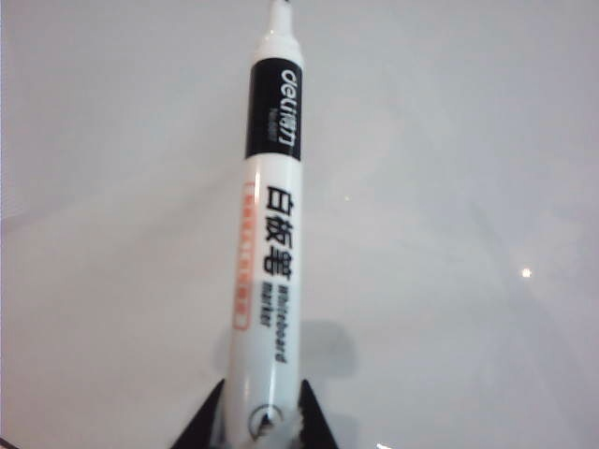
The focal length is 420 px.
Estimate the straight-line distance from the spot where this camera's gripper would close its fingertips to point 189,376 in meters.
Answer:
0.24

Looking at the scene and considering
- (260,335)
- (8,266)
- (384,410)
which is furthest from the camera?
(8,266)

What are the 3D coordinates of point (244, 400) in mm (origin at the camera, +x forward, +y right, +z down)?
(84, -12, 35)

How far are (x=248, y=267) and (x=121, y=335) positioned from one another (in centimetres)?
28.4

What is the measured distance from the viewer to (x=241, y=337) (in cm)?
9.0

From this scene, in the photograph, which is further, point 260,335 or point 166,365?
point 166,365

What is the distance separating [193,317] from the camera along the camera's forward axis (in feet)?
1.00

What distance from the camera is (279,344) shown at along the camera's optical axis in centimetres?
9.1

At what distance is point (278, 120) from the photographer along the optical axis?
0.11 meters

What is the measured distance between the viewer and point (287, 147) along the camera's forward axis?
0.11 m

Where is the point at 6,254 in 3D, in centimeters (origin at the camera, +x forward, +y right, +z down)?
(36.3, -25.4, 2.7)

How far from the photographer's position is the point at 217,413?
0.09 m

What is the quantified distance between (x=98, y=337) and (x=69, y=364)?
6.5 cm

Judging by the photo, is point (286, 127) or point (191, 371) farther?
point (191, 371)

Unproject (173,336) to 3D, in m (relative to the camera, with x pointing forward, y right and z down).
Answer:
(0.312, -0.096, 0.083)

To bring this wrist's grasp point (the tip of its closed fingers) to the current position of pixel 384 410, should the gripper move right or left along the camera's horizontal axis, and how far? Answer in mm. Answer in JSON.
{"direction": "right", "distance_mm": 58}

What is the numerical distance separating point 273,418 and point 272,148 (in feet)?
0.20

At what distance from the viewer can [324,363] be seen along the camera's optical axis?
270 mm

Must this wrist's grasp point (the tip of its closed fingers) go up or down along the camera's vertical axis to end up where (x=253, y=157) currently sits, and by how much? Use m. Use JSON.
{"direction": "up", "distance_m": 0.053}

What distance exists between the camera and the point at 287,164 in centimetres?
10.5

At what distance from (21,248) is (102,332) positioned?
9.9 centimetres

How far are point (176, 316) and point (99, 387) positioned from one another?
13.5cm

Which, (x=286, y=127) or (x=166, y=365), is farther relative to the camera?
(x=166, y=365)

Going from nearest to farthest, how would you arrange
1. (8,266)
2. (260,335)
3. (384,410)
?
(260,335) < (384,410) < (8,266)

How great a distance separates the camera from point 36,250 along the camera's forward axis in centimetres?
34.9

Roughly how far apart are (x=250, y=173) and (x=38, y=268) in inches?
12.93

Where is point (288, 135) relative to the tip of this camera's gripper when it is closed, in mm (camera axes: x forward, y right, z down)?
(12, 5, -59)
